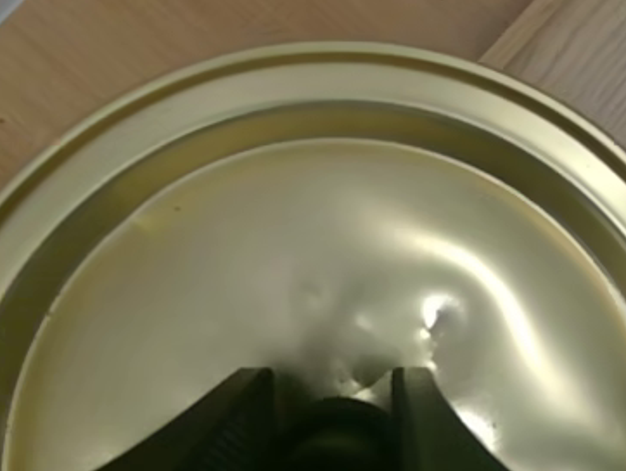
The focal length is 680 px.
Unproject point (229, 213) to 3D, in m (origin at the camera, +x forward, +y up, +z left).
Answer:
(0.147, 0.005, 0.017)

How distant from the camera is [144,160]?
0.143 meters

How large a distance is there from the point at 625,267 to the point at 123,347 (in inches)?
4.20

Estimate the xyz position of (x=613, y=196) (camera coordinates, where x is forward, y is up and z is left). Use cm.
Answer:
(13.1, 0.8, -6.1)

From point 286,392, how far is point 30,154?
0.168 metres

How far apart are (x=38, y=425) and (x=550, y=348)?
109mm

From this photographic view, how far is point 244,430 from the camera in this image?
114 millimetres

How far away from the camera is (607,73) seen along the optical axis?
0.239 meters

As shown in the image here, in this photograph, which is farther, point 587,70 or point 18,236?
point 587,70

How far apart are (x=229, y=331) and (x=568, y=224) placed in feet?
0.247

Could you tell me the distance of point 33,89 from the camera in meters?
0.268

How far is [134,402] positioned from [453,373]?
0.068m

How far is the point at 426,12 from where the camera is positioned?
258mm

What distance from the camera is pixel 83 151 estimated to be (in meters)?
0.142

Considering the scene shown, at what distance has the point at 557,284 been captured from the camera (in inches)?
5.42

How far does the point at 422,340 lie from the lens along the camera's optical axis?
0.465 feet

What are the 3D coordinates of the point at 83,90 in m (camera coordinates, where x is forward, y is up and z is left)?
(0.266, 0.055, 0.085)

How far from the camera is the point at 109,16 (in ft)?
0.882

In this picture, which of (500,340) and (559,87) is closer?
(500,340)

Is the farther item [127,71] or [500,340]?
[127,71]
